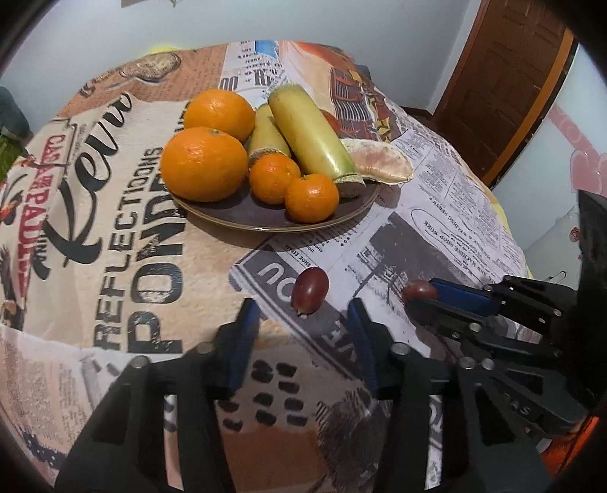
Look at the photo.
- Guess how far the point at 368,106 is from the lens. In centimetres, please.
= 31.4
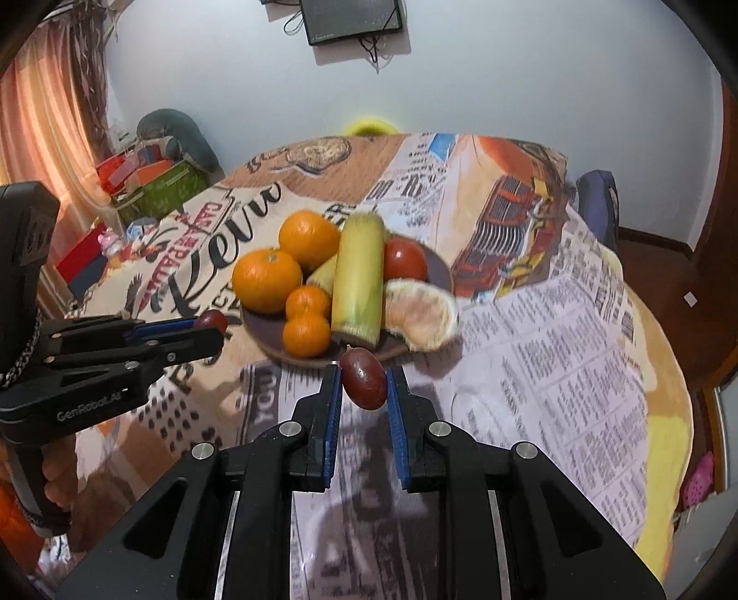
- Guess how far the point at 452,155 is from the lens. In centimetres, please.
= 41.1
